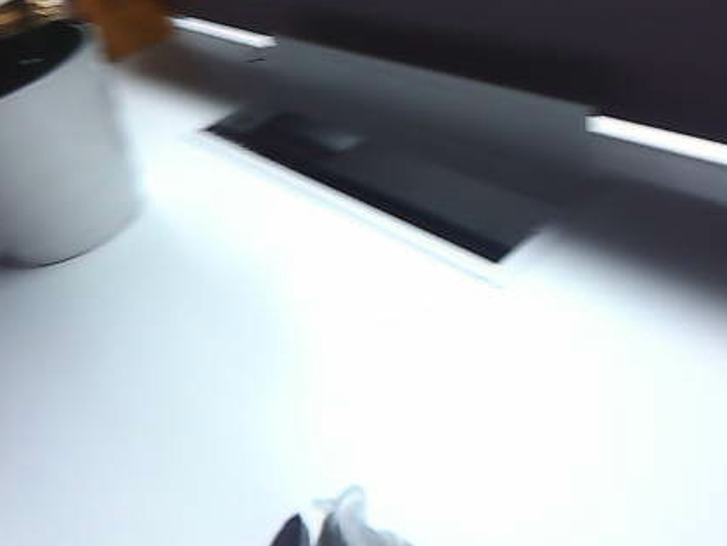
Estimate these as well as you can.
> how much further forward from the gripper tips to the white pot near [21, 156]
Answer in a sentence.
Looking down the gripper's axis, the fingertips are behind the white pot near [21, 156] by 13.9 in.
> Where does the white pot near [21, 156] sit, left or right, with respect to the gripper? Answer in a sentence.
Compared with the jaws, the white pot near [21, 156] is off to the left.
